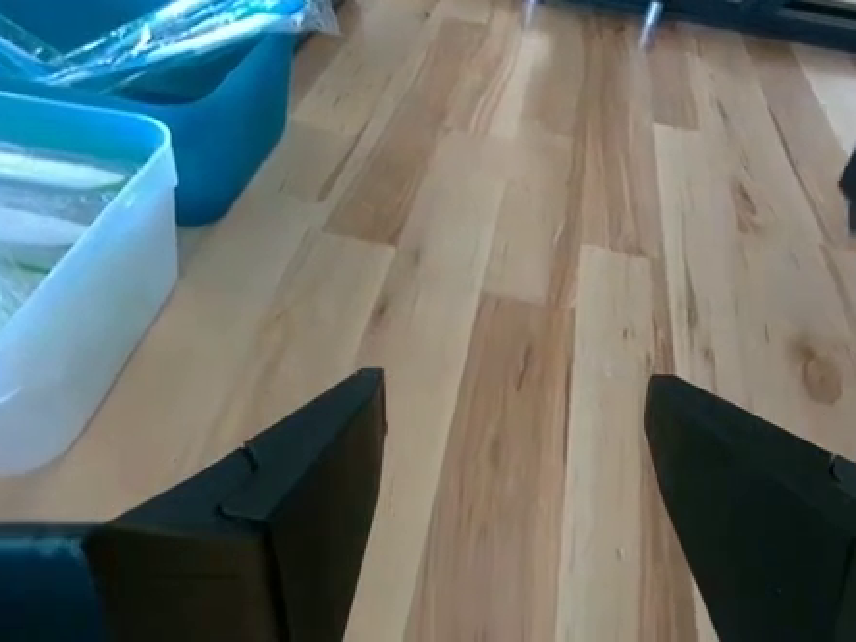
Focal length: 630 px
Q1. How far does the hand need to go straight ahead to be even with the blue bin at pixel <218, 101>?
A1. 17.6 centimeters

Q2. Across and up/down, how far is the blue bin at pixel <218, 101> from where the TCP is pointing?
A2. left 11.2 centimeters; up 4.6 centimeters

